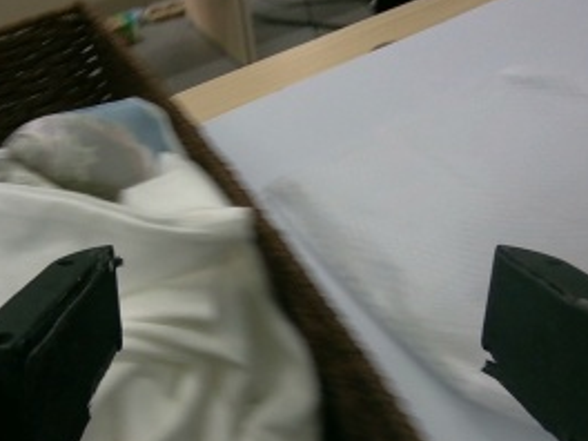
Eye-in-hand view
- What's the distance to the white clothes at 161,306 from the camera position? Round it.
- Looks like 19 centimeters.
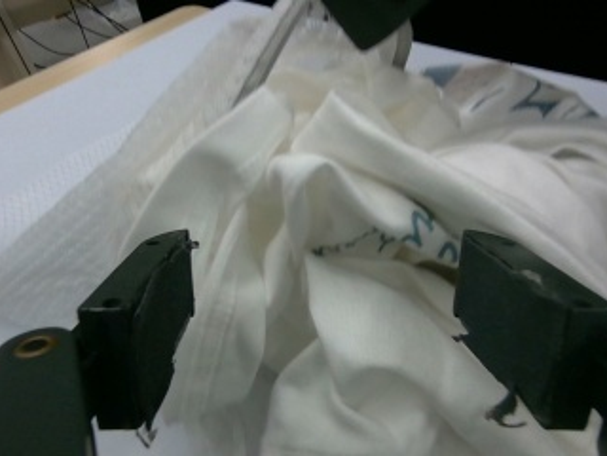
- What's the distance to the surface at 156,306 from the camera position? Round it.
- Looks like 7 centimeters.
